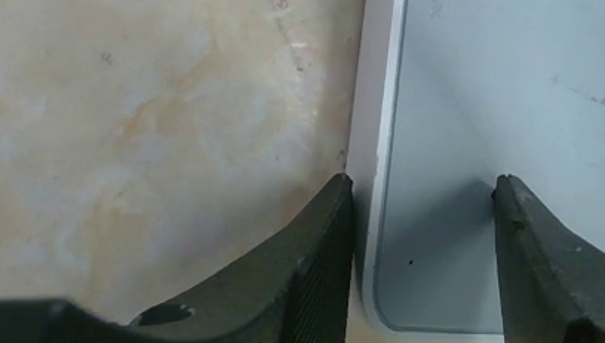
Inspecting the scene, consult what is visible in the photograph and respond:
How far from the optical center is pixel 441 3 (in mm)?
141

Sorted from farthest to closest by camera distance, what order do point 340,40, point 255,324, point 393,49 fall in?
1. point 340,40
2. point 393,49
3. point 255,324

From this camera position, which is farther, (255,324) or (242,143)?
(242,143)

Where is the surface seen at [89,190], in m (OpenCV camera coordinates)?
(-0.044, 0.004, 0.147)

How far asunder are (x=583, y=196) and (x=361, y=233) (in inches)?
2.26

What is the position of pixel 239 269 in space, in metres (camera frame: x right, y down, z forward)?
(-0.008, 0.014, 0.096)

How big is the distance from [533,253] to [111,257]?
91 millimetres

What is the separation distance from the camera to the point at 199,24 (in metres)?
0.154

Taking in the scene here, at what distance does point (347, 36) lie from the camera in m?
0.164

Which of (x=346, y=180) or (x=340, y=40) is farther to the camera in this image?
(x=340, y=40)

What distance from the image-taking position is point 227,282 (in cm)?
9.1

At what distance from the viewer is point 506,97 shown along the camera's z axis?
144 mm

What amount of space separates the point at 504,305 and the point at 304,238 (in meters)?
0.045

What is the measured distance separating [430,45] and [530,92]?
0.028m

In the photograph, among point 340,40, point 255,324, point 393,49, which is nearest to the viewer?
point 255,324

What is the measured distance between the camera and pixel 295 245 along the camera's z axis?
104mm

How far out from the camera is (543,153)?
0.147 m

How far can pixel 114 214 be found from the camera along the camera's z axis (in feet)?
0.486

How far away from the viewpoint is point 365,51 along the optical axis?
6.06 inches

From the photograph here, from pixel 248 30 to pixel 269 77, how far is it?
12mm

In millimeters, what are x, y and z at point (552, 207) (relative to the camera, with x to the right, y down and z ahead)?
(60, 9, 149)

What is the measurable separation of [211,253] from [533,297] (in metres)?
0.081

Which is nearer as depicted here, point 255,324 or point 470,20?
point 255,324
